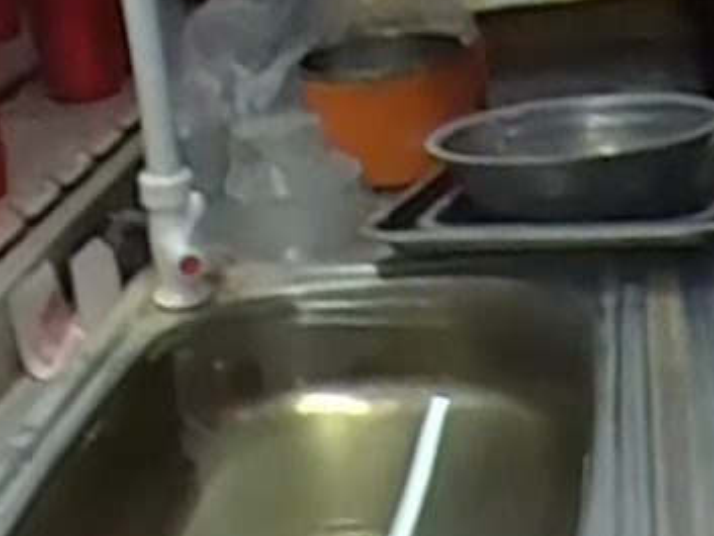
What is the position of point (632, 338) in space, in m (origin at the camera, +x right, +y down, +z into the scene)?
(0.153, 0.039, 0.782)

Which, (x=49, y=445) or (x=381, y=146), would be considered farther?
(x=381, y=146)

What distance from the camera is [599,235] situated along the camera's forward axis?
86.3 cm

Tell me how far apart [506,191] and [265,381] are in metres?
0.25

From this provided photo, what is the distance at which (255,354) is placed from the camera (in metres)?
1.02

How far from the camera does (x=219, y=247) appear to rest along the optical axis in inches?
39.82

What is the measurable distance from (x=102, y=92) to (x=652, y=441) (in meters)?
0.82

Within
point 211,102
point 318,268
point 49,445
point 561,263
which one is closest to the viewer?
point 49,445

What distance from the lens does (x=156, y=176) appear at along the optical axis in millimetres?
906

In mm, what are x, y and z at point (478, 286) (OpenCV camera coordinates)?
(80, 12, 920)

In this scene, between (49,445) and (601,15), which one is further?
(601,15)

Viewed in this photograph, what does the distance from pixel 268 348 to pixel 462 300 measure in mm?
161

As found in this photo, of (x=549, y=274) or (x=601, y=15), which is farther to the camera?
(x=601, y=15)

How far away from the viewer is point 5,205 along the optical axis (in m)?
1.07

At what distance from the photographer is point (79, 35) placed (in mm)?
1303

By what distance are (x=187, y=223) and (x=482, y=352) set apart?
0.708ft

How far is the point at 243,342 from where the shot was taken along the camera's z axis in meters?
1.02

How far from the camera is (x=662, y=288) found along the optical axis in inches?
33.31

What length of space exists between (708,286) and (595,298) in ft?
0.24

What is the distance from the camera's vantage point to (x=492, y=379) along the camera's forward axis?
95.1 centimetres

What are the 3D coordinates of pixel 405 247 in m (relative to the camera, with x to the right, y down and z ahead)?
(0.032, -0.013, 0.932)

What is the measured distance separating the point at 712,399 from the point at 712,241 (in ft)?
0.56

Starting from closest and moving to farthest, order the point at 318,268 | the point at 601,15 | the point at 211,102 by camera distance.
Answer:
the point at 318,268, the point at 211,102, the point at 601,15
